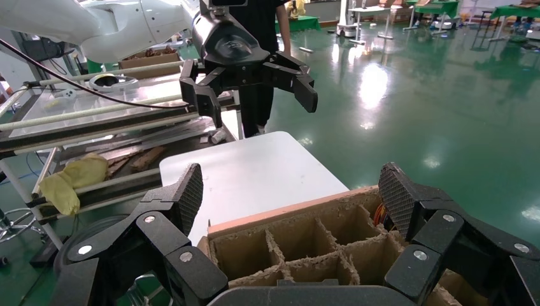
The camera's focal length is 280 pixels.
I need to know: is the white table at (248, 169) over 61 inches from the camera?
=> No.
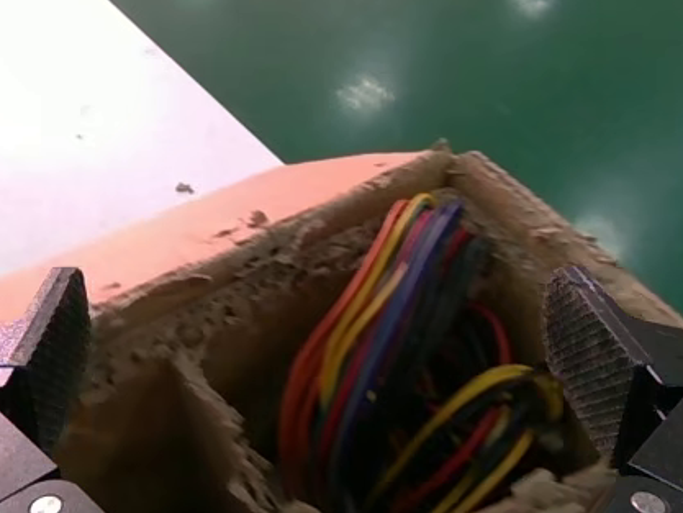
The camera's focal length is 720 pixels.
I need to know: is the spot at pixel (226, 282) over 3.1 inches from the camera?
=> Yes.
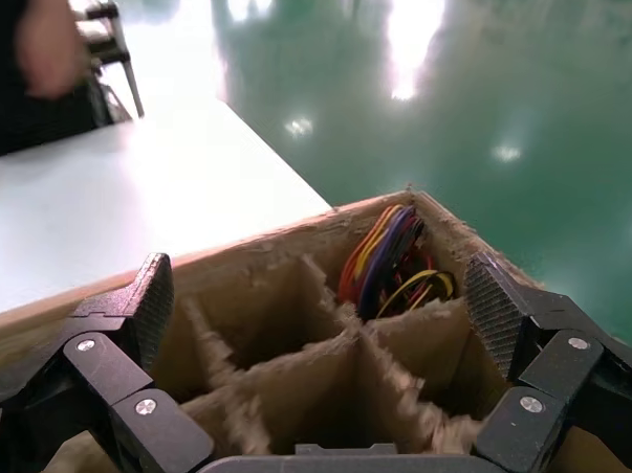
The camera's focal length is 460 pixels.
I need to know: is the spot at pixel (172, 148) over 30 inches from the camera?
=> Yes.
